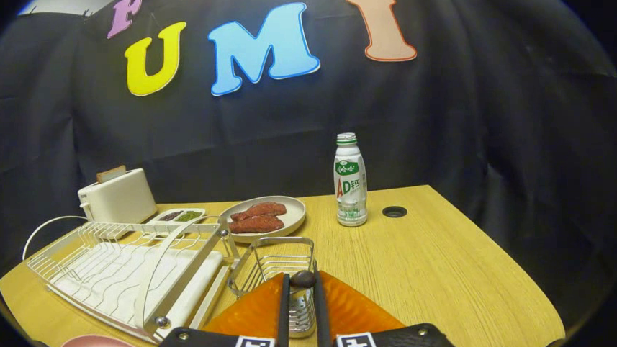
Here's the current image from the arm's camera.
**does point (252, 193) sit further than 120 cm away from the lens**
No

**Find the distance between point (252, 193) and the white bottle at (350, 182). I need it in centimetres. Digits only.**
37.7

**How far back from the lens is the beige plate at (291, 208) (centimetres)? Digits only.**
55.1

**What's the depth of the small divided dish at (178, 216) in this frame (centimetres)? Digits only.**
55.7

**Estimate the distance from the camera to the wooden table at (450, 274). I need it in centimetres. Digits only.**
25.0

